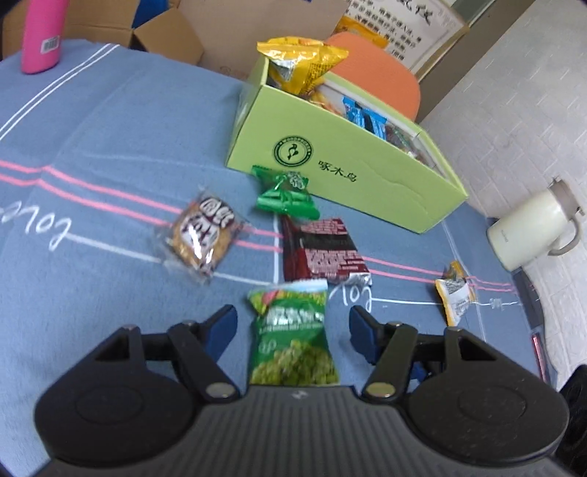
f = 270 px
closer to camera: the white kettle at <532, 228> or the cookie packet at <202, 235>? cookie packet
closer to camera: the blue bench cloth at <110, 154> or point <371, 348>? point <371, 348>
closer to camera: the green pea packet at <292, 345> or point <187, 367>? point <187, 367>
